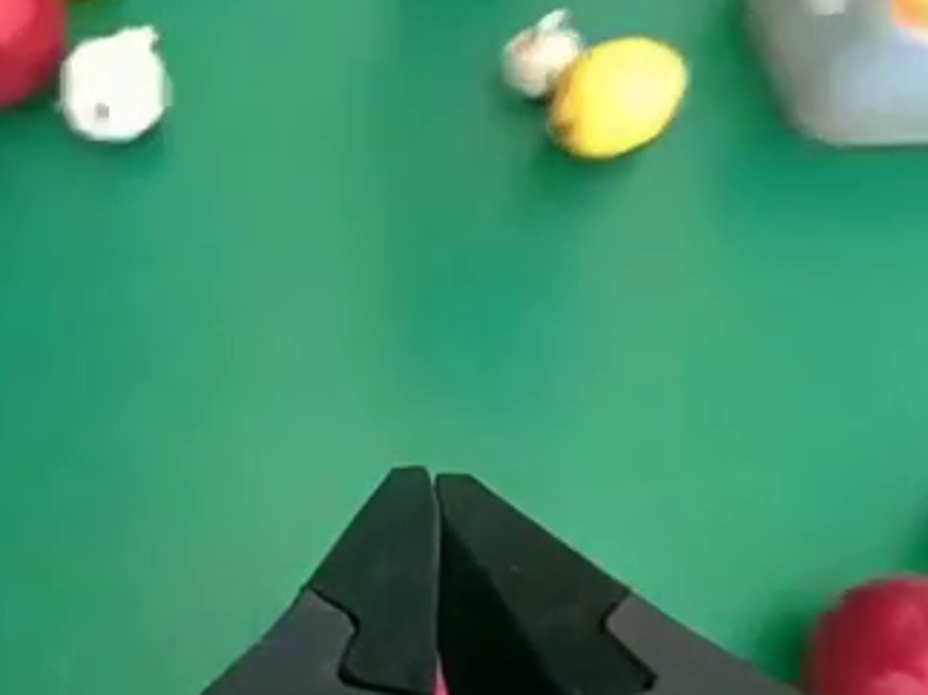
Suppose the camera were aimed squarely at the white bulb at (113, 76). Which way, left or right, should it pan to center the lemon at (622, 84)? right
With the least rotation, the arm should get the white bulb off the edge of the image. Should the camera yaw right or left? right
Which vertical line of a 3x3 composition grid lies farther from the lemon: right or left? left
